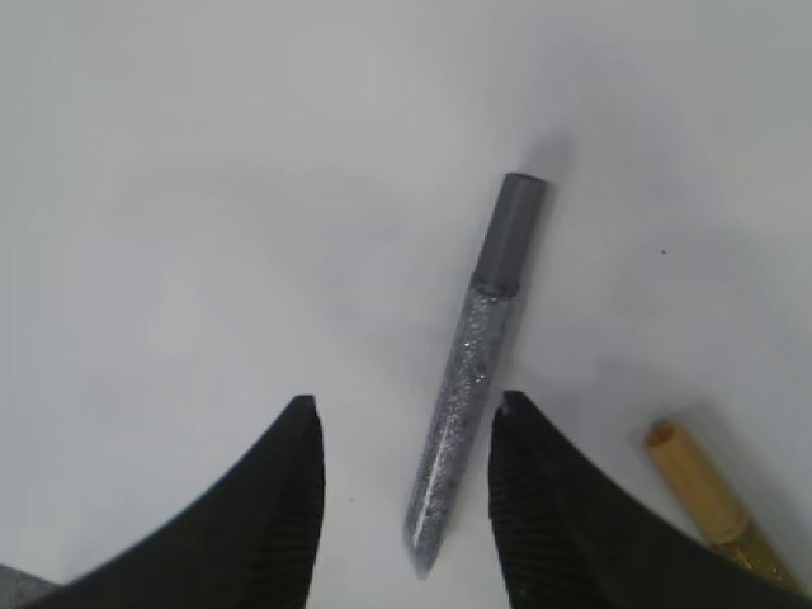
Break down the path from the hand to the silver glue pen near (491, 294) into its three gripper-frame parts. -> 2.4 cm right; 0.3 cm up; 4.6 cm forward.
